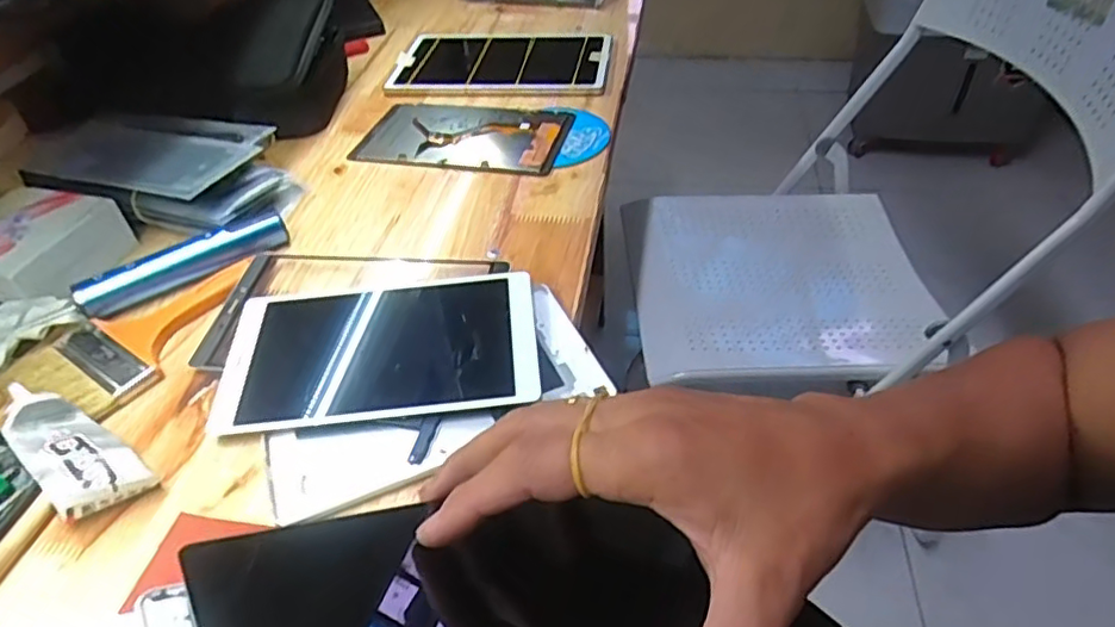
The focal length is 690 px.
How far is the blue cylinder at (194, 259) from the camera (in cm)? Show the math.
Endpoints: (76, 307), (284, 223)
Actual span ≈ 17.3 cm
Span in pixels = sqrt((284 - 76)^2 + (307 - 223)^2) = 224 px
Depth = focal length * actual span / span in pixels = 690 * 17.3 / 224 = 53.3 cm
